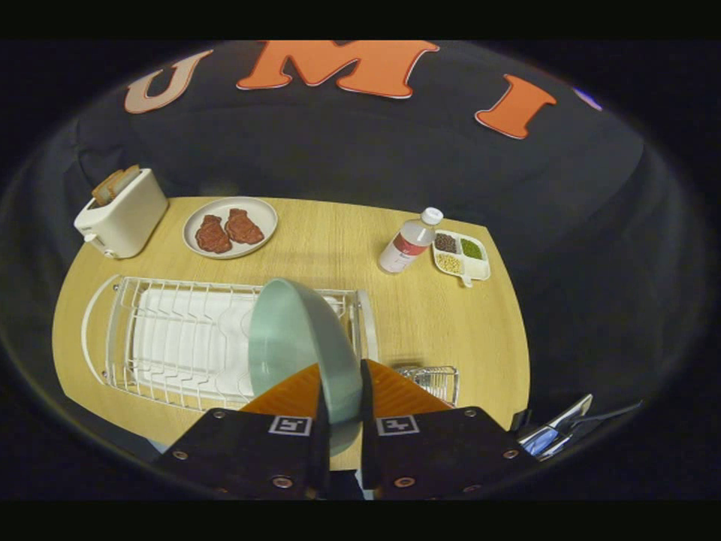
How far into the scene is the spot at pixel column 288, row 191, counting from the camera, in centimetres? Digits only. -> 56.2
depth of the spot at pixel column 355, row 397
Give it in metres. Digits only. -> 0.103
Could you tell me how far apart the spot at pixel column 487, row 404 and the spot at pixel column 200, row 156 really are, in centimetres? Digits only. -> 88.1
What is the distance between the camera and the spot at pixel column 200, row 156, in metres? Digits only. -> 0.421
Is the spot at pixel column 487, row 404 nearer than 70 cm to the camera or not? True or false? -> true
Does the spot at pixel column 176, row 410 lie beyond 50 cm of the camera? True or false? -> false
